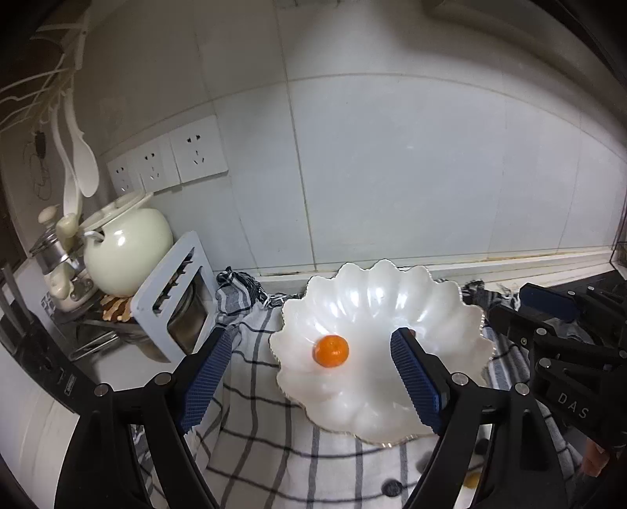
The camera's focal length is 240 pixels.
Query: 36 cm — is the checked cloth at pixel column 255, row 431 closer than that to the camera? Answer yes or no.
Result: Yes.
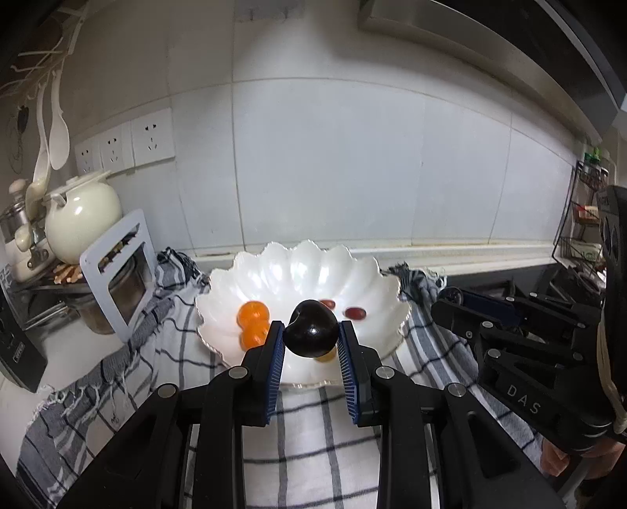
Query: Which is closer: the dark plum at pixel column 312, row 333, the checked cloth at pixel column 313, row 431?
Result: The dark plum.
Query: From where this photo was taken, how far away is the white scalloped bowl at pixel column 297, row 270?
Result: 42.6 cm.
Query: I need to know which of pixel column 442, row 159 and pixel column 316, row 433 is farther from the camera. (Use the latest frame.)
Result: Pixel column 442, row 159.
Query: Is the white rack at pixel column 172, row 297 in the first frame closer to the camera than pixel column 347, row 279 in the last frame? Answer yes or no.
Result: Yes.
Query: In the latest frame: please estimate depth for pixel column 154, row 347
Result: 28.7 cm.
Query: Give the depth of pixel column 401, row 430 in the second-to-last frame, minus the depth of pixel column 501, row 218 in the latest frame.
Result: -27.3 cm.
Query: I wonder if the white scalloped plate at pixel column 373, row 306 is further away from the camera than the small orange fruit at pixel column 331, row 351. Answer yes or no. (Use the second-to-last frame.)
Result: Yes.
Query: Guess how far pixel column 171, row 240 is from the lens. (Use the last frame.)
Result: 42.0 cm.
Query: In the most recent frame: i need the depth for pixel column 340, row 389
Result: 26.4 cm.
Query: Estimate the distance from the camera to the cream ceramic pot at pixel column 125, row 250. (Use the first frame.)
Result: 25.1 cm.
